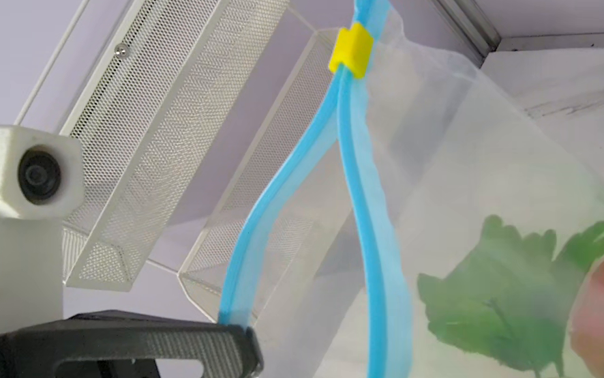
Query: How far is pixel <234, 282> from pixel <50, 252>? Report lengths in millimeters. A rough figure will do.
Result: 88
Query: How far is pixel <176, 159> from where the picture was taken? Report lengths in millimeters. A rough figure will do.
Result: 416
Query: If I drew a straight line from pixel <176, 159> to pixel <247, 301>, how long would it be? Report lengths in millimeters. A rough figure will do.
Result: 276
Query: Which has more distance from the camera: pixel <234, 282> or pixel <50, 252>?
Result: pixel <50, 252>
